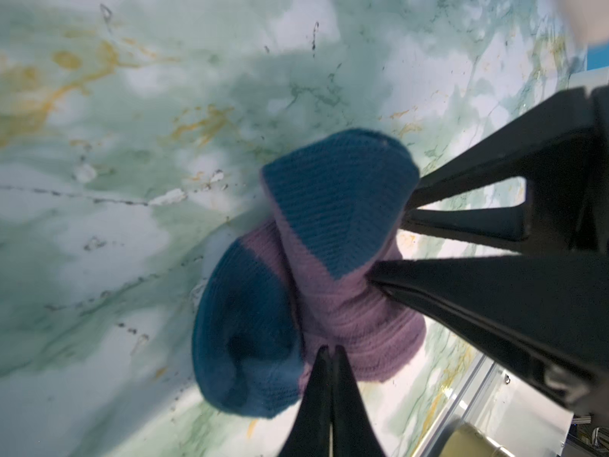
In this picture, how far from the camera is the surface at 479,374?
The depth is 26.3 centimetres.
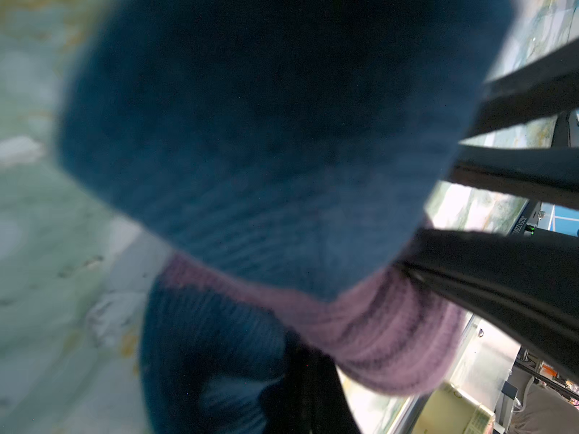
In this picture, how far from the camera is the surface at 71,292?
The depth is 5.6 centimetres.
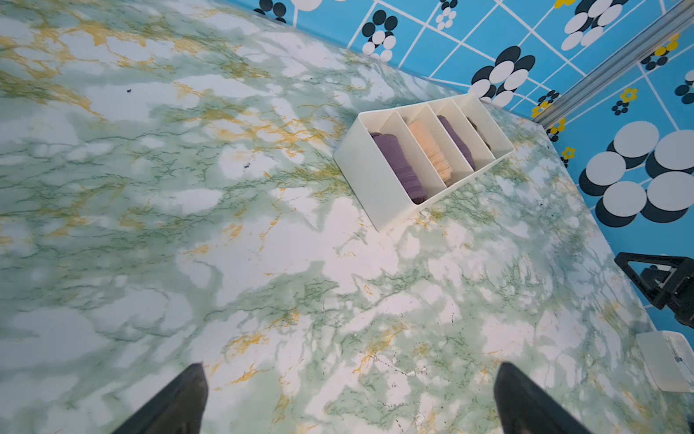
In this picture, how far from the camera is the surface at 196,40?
The depth is 35.3 centimetres.
